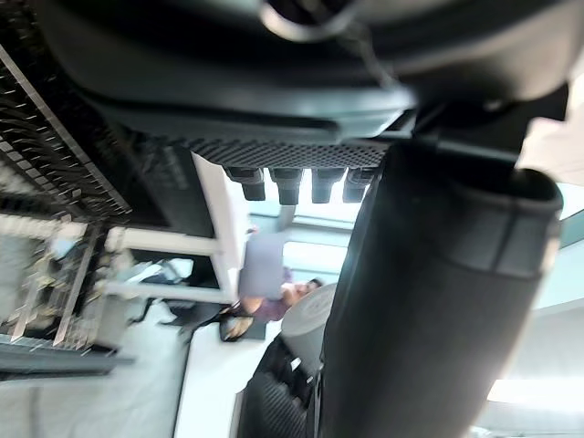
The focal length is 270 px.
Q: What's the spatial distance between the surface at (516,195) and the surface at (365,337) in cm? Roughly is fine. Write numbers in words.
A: Four centimetres
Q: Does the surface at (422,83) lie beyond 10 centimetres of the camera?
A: No
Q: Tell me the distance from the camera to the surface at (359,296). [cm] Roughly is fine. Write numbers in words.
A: Six centimetres
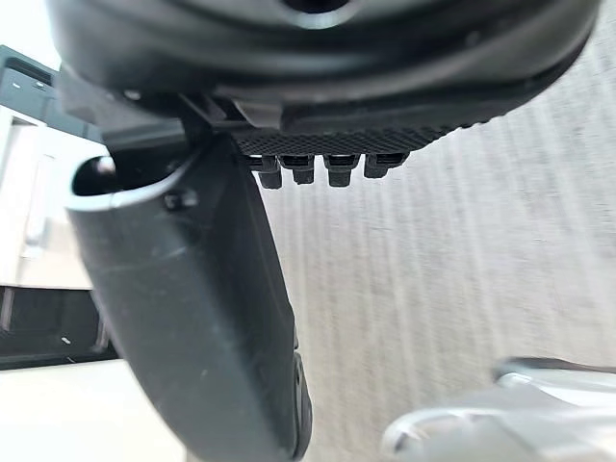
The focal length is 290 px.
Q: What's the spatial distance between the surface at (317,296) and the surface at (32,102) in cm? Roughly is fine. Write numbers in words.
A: Seventy-three centimetres
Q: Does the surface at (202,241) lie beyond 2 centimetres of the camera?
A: Yes
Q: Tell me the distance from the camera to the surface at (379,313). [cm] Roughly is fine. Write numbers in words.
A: Sixty-nine centimetres
